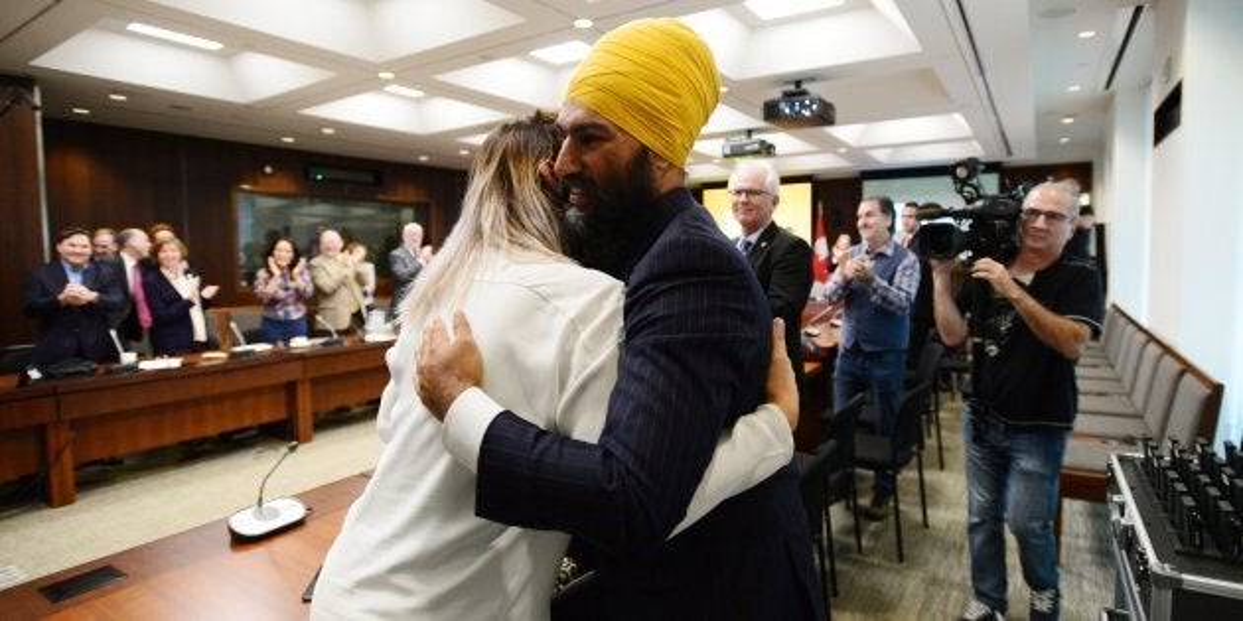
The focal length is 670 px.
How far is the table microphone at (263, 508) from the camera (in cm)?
160.6
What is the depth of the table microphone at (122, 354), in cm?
422.5
